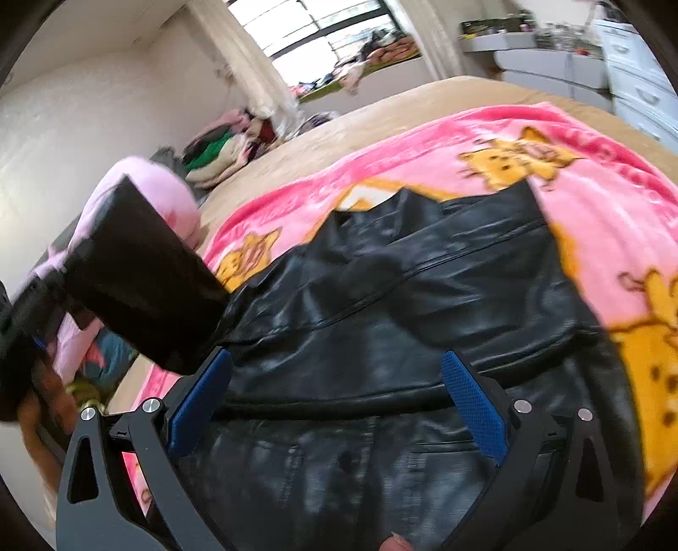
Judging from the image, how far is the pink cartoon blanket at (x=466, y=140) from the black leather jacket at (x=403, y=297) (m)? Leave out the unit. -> 0.416
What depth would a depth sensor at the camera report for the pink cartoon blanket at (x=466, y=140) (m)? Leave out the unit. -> 0.430
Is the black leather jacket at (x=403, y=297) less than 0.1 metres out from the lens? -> no
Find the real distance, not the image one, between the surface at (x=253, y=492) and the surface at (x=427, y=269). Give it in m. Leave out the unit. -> 0.256
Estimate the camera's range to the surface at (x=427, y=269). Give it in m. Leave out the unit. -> 0.223
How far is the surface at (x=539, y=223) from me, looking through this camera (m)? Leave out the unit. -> 0.187
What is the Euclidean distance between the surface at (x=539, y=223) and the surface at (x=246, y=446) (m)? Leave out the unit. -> 0.354
